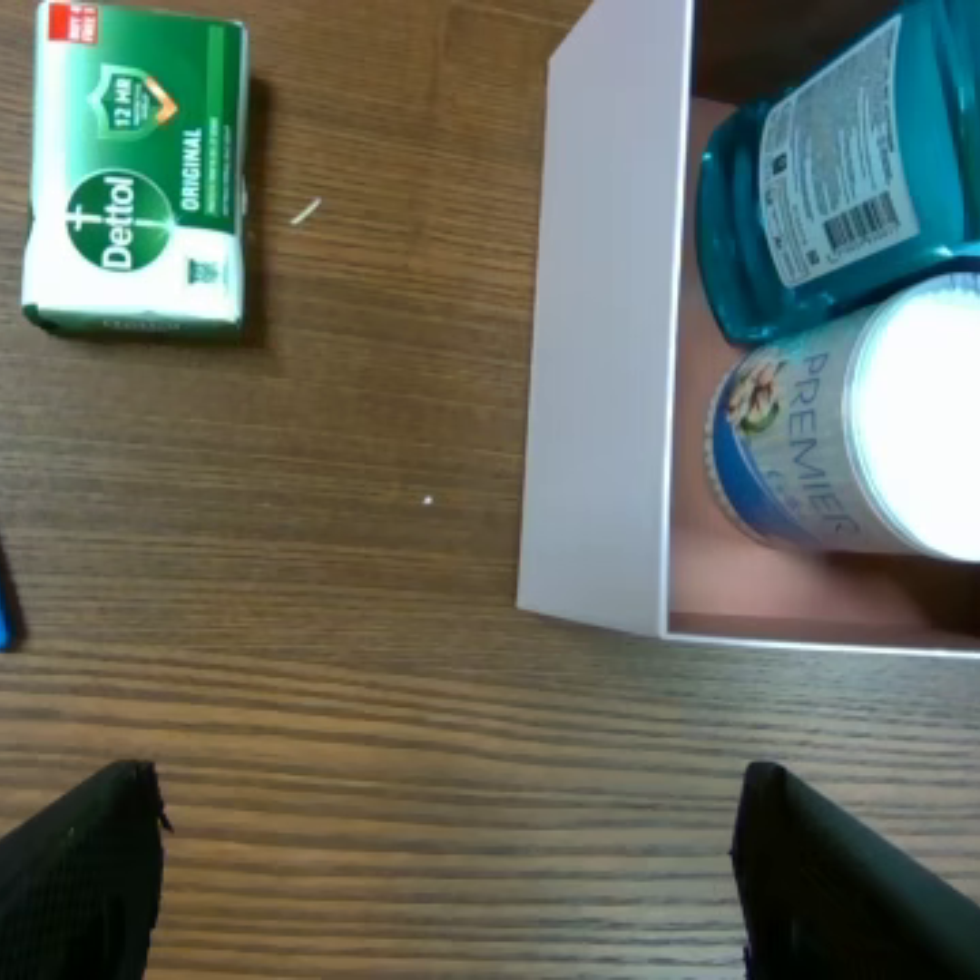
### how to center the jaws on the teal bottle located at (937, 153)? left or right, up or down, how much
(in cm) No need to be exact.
right 12 centimetres / up 5 centimetres

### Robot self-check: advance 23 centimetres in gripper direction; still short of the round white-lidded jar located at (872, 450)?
no

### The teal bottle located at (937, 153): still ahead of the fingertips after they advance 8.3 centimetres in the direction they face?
yes

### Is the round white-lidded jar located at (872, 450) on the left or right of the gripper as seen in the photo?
right

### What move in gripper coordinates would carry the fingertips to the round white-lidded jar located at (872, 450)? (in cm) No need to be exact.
right 11 centimetres / down 2 centimetres / forward 15 centimetres

